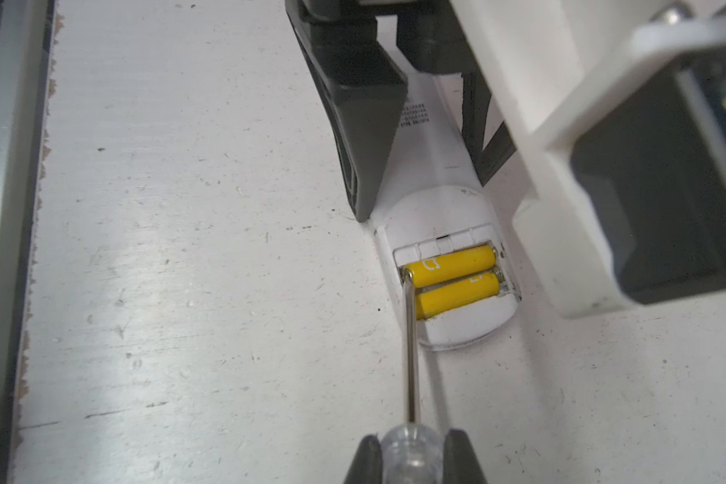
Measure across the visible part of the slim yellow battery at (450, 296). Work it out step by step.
Real size ≈ 3.4 cm
Opposite edges: (416, 308), (499, 280)
Size in pixels = √((499 − 416)² + (308 − 280)²) = 88 px
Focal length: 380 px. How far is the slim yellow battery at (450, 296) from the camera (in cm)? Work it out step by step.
Distance from the camera = focal length × real size ÷ size in pixels = 380 × 3.4 ÷ 88 = 14.7 cm
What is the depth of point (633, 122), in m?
0.060
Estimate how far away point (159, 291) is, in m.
0.148
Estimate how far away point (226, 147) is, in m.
0.173
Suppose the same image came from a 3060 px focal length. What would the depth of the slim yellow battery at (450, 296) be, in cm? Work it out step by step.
Distance from the camera = focal length × real size ÷ size in pixels = 3060 × 3.4 ÷ 88 = 118.2 cm
